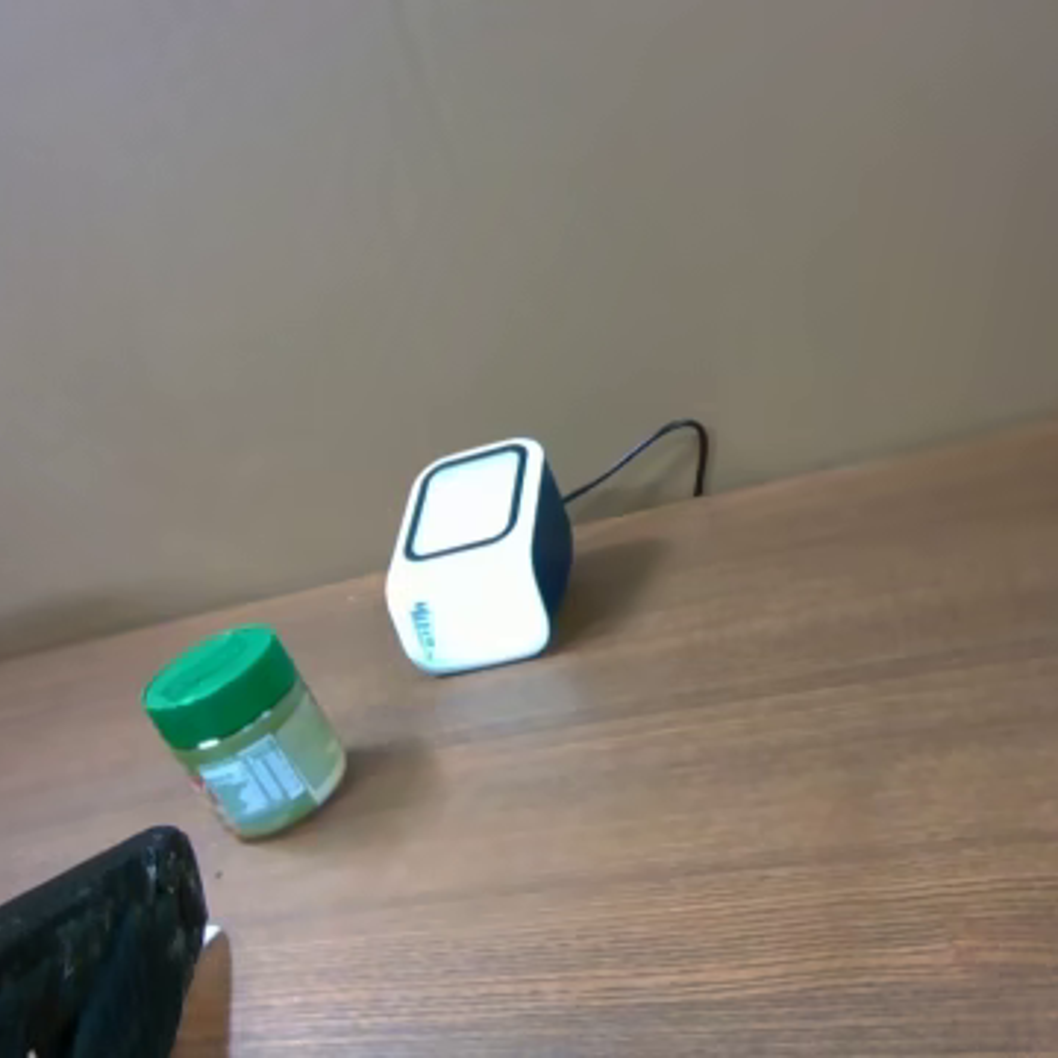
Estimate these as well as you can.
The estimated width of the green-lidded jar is 0.062 m.
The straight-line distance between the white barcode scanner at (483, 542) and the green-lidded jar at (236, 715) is 0.154 m.
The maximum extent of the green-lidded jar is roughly 0.096 m.
